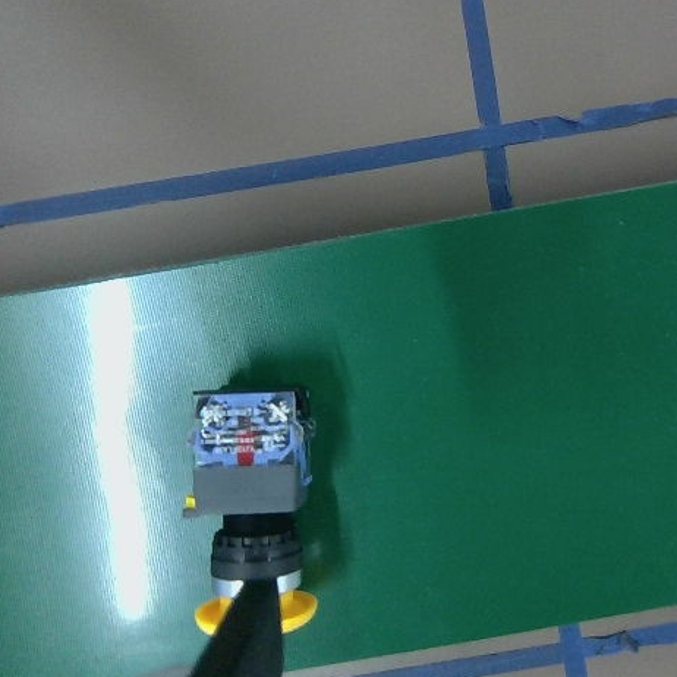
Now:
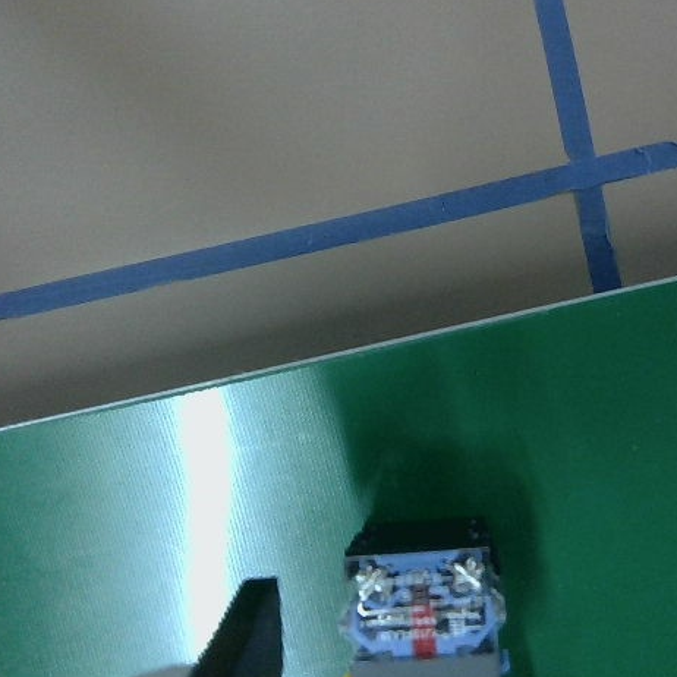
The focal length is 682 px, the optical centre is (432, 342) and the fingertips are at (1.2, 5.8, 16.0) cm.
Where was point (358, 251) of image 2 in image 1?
[309, 186]
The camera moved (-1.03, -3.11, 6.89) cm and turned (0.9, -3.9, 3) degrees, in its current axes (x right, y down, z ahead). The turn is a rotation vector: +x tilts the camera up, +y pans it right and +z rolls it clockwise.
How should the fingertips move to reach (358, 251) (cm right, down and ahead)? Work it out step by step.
Match in image 1: (309, 186)
Lens distortion: small
Without the rotation = (309, 186) rotated by (-0.9, 3.9, -3) degrees = (349, 204)
Disparity in y = 204 - 251 = -47 px
Pixels from centre = 204 - 342 = -138 px
Depth = (focal length × move down - pixels from centre × move ahead) / disparity = (682 × (-3.11) - (-138) × 6.89) / (-47) = (-2121.02 - (-950.82)) / (-47) = -1170.2 / (-47) = 24.9 cm
Right of the camera = (x - centre x) × depth / focal length = (358 - 432) × 24.9 / 682 = -2.7 cm
Down from the camera = (y - centre y) × depth / focal length = (251 - 342) × 24.9 / 682 = -3.3 cm
Offset = (right, down, depth) - fingertips = (-2.7, -3.3, 24.9) - (1.2, 5.8, 16.0) = (-3.9, -9.1, 8.9) cm
If I closed now, would that point be between the fingertips? no
